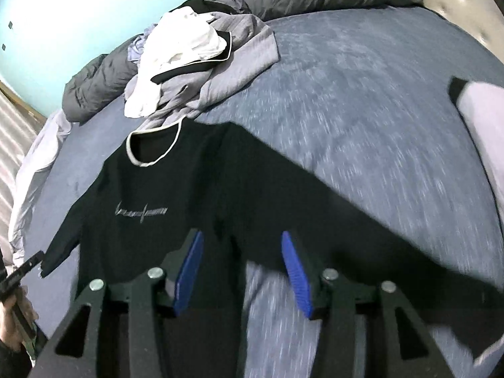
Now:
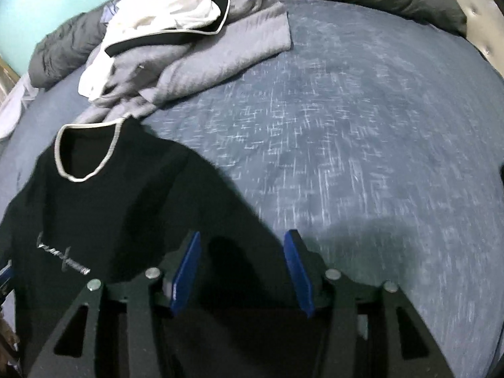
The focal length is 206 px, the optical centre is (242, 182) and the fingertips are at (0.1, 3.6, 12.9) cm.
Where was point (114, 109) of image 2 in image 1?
[168, 118]
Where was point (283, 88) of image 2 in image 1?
[276, 86]
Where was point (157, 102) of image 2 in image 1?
[200, 108]
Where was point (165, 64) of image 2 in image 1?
[200, 84]
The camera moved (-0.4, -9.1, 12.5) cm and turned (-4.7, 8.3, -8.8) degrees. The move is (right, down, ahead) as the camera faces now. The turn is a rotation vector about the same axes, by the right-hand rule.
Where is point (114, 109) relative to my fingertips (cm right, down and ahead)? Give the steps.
Match in image 1: (168, 118)
Lens distortion: too large to triangulate
Depth ~ 24.7 cm
Right of the camera ~ -19.0 cm
Down from the camera ~ -10.9 cm
From the fingertips = (right, down, depth) - fingertips = (-19.0, -10.9, 24.7) - (0.1, 3.6, 12.9) = (-19.1, -14.5, 11.8) cm
Is that point where the fingertips would close? no
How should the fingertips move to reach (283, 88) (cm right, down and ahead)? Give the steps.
Match in image 1: (276, 86)
Lens distortion: too large to triangulate
Depth ~ 21.1 cm
Right of the camera ~ 4.6 cm
Down from the camera ~ -10.5 cm
From the fingertips = (right, down, depth) - fingertips = (4.6, -10.5, 21.1) - (0.1, 3.6, 12.9) = (4.5, -14.1, 8.2) cm
Is that point where the fingertips would close? no
